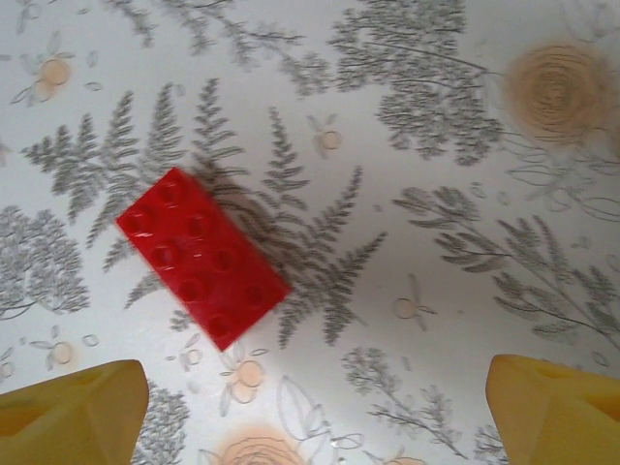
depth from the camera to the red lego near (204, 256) About 135 millimeters.
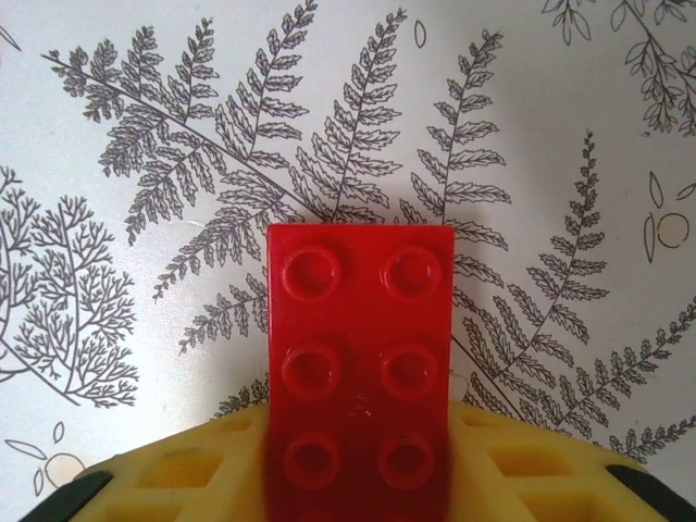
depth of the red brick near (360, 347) About 73 millimeters.
